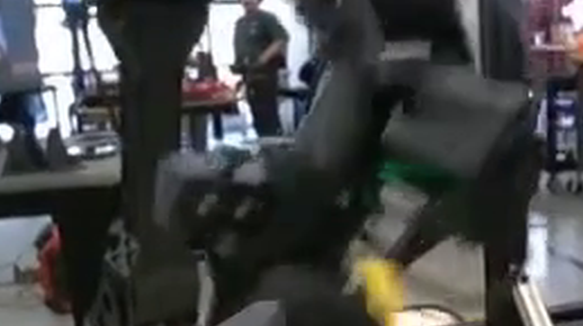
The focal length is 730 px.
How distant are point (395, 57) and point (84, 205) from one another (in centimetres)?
91.1

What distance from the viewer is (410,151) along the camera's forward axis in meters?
0.352

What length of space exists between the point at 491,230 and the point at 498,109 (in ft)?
0.204

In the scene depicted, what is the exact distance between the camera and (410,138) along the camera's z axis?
0.353 m

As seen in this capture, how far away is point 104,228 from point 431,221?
2.985 feet

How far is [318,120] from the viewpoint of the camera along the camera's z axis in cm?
38.2

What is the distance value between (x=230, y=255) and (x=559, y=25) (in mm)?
4616

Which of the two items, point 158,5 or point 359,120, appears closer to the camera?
point 359,120

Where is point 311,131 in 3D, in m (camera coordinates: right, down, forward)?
(0.012, -0.016, 0.384)

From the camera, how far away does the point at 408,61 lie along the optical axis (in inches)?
14.25

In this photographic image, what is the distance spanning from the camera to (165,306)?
651 mm

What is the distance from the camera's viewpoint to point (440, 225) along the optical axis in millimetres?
357

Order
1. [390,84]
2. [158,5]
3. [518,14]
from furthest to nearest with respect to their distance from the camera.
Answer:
1. [518,14]
2. [158,5]
3. [390,84]

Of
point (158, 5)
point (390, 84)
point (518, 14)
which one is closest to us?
point (390, 84)

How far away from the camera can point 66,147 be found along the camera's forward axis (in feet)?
4.594

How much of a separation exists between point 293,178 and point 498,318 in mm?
442

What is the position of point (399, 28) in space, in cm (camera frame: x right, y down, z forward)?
(5.6, -6.9, 37.6)

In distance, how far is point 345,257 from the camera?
1.263 feet

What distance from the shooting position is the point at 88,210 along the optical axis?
1188 millimetres

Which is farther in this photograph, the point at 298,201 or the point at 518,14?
the point at 518,14

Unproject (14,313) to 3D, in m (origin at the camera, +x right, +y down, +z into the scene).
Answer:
(-1.192, 0.665, 3.320)

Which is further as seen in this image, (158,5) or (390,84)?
(158,5)

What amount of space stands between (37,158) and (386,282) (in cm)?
104.6
